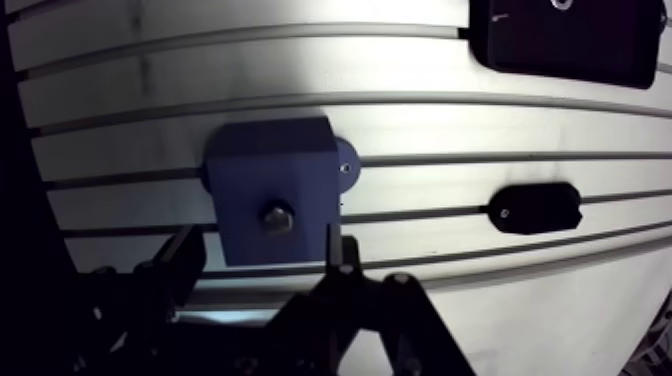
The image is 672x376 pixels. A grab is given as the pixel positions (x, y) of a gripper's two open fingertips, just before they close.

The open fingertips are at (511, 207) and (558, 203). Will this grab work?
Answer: No

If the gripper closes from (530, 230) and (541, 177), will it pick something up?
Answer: Yes

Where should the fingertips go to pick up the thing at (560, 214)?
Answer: [[519, 242], [528, 171]]

